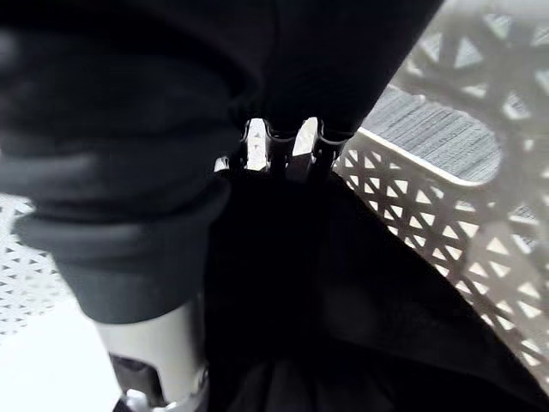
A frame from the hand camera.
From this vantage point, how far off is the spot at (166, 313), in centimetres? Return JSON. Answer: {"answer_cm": 6.4}
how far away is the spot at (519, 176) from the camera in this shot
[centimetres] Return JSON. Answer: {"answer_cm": 10.1}
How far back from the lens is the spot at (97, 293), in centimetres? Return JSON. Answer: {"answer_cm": 5.8}
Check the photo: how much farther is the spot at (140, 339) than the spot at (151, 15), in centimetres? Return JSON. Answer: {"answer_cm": 2.8}
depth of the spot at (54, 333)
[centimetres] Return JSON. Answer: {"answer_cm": 22.9}
